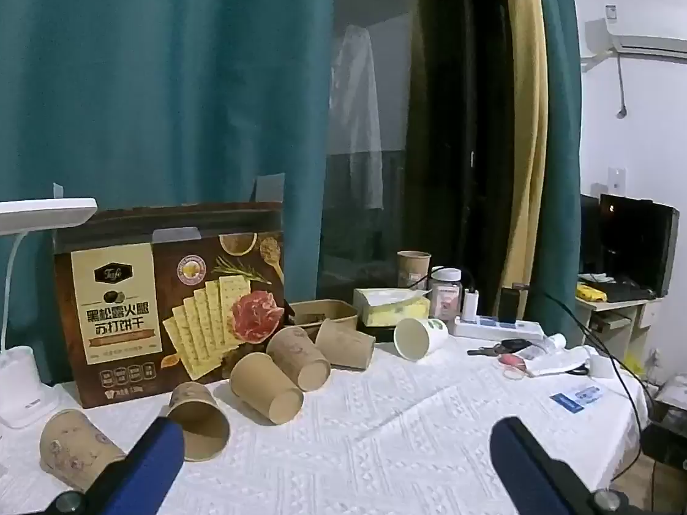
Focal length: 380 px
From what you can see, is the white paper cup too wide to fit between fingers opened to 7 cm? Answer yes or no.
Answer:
yes
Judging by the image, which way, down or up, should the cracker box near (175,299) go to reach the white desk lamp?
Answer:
down
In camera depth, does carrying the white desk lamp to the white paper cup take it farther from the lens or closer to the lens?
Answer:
farther
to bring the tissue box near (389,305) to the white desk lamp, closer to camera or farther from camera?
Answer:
closer
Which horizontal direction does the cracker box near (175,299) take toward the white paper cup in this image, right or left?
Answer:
right
